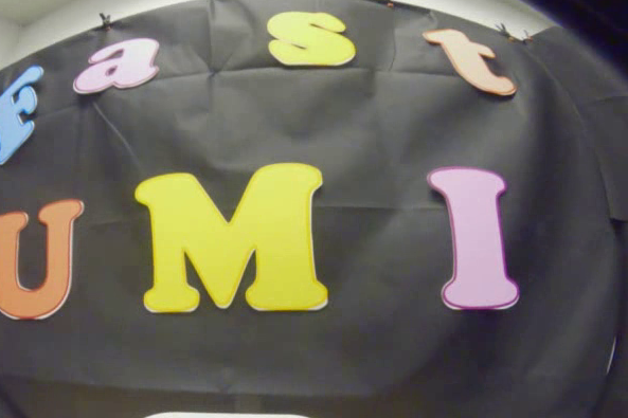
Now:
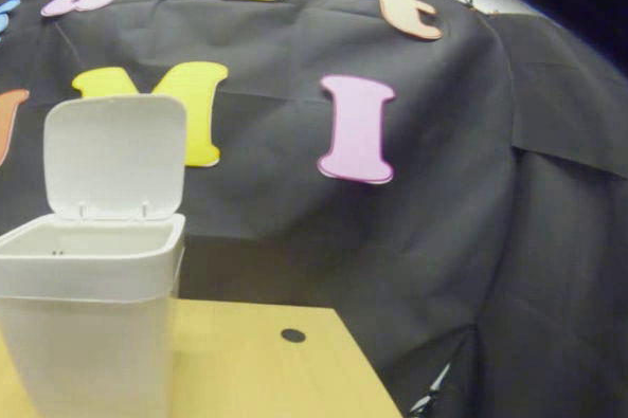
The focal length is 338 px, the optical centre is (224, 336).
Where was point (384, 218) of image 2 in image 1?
[506, 340]
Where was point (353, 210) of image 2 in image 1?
[476, 338]
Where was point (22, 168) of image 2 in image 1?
[92, 305]
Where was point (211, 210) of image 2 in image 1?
[324, 364]
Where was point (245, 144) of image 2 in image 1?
[356, 277]
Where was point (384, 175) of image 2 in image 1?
[511, 296]
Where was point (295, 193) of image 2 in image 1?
[419, 334]
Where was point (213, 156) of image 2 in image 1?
[321, 296]
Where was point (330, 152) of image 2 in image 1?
[454, 277]
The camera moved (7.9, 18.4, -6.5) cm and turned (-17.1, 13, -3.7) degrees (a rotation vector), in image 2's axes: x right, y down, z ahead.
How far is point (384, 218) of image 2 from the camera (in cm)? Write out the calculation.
Same point in image 1: (506, 340)
Lens distortion: too large to triangulate
Depth ~ 66.1 cm
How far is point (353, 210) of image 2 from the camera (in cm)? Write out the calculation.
Same point in image 1: (476, 338)
Lens distortion: too large to triangulate
Depth ~ 65.7 cm
